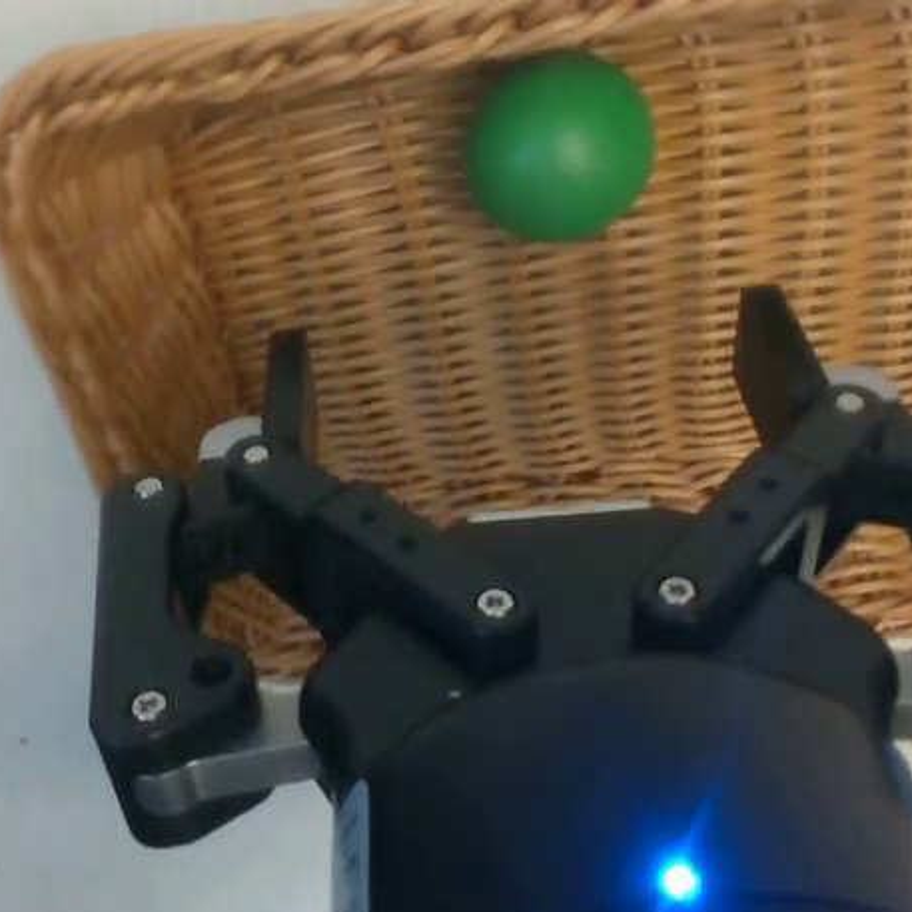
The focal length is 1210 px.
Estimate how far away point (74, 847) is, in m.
0.52
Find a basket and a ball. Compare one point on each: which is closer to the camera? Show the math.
Basket: pixel (110, 300), depth ≈ 30.2 cm
Ball: pixel (561, 144), depth ≈ 27.0 cm
Comparison: 27.0 < 30.2
Closer to the camera: ball
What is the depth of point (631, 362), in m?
0.35
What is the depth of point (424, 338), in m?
0.34
